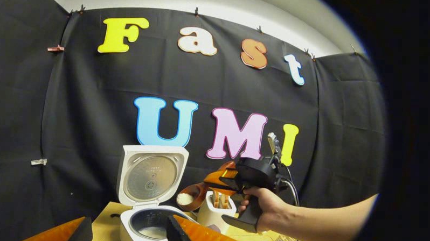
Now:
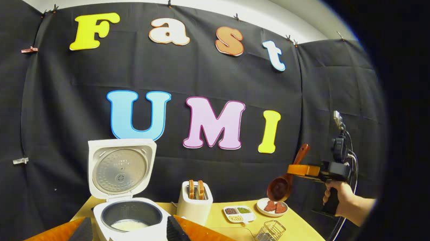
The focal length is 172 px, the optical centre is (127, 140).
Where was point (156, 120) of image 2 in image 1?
[182, 129]
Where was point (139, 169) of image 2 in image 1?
[169, 177]
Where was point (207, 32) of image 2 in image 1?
[232, 43]
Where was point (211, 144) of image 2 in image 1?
[233, 155]
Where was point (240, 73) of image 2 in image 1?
[263, 86]
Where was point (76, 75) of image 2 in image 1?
[103, 78]
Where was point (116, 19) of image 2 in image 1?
[145, 25]
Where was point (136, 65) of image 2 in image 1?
[164, 73]
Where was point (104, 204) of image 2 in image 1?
[131, 211]
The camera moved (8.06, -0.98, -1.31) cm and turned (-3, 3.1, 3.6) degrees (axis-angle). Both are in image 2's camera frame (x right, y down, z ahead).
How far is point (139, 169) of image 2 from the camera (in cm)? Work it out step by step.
Match in image 1: (169, 177)
Lens distortion: too large to triangulate
Depth ~ 60.6 cm
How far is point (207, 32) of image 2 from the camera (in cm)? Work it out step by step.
Match in image 1: (232, 43)
Lens distortion: too large to triangulate
Depth ~ 74.3 cm
